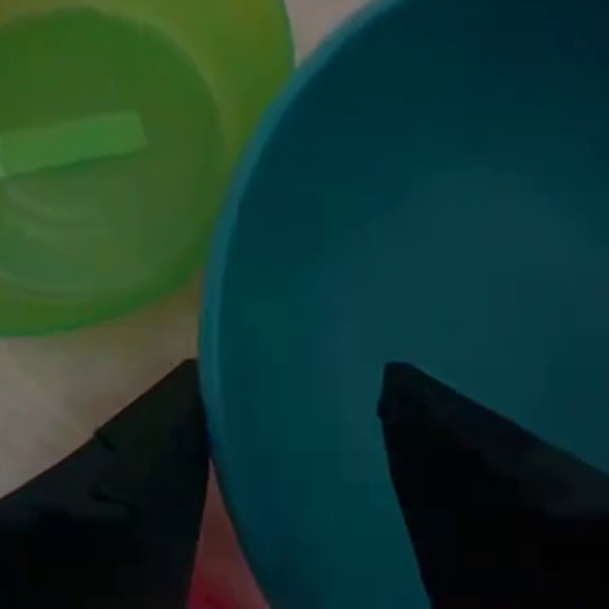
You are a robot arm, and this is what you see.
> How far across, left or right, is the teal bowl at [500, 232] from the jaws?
2.3 in to the right
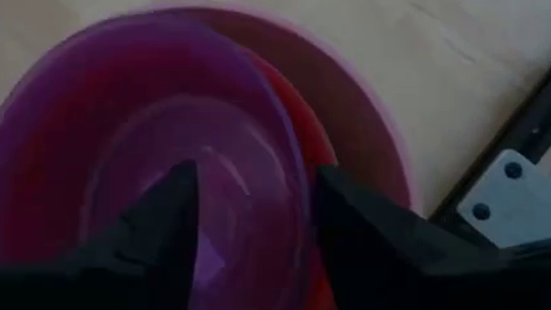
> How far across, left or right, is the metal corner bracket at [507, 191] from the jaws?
6.2 in to the right
